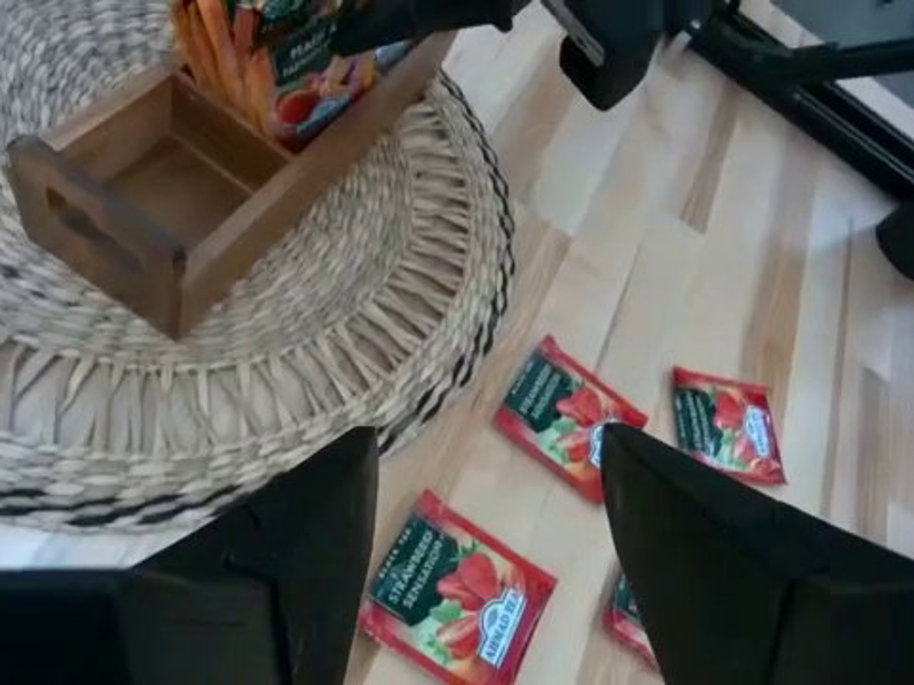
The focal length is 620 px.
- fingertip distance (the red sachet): 17.9 centimeters
